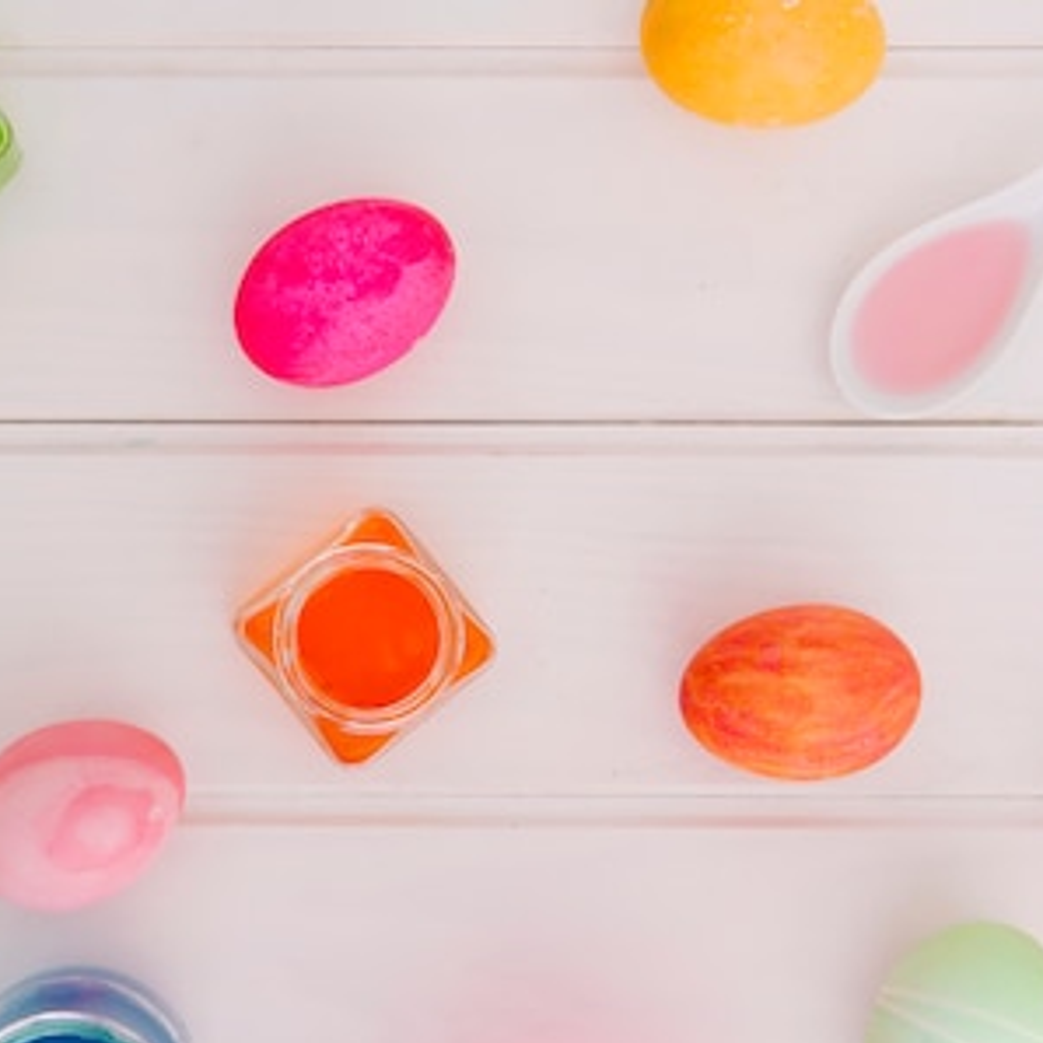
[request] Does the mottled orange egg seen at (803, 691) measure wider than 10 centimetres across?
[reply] nope
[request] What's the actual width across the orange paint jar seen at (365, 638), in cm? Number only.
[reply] 4.8
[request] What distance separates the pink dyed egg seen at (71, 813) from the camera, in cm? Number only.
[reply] 70.8
